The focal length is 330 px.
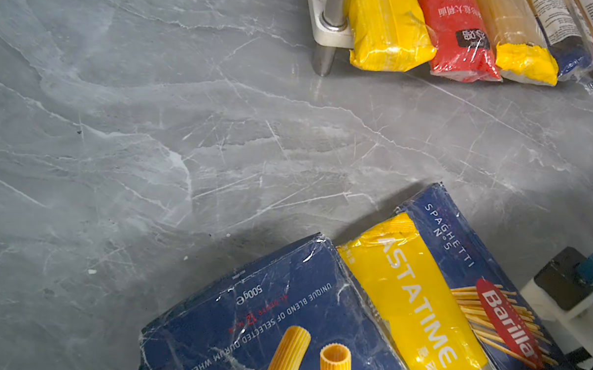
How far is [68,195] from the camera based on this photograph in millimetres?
312

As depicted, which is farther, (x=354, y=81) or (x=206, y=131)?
(x=354, y=81)

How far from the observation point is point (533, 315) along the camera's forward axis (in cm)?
27.6

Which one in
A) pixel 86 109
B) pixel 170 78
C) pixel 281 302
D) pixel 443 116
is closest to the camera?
pixel 281 302

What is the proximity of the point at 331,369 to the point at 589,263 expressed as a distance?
200 millimetres

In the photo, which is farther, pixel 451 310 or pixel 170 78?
pixel 170 78

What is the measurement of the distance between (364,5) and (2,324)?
39.1 centimetres

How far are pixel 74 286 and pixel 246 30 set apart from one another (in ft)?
1.026

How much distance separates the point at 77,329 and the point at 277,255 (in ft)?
0.532

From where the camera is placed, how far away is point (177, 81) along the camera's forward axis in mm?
380

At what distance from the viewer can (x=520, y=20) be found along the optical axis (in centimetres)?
35.6

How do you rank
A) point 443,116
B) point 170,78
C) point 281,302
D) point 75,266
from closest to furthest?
point 281,302
point 75,266
point 170,78
point 443,116

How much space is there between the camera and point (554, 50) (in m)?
0.365

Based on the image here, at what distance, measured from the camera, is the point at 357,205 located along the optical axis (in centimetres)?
34.3

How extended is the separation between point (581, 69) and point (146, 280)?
50.9 centimetres

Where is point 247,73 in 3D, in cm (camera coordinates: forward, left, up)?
(39.9, 5.3, 12.0)

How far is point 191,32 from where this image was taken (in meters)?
0.413

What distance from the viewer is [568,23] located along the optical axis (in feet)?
1.204

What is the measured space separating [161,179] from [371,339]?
23.2cm

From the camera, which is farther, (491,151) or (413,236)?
(491,151)

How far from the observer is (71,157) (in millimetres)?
328

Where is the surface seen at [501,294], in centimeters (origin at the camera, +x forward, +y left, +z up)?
(28.2, -19.2, -9.6)

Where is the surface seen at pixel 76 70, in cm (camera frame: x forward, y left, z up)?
(36.9, 21.6, 10.6)
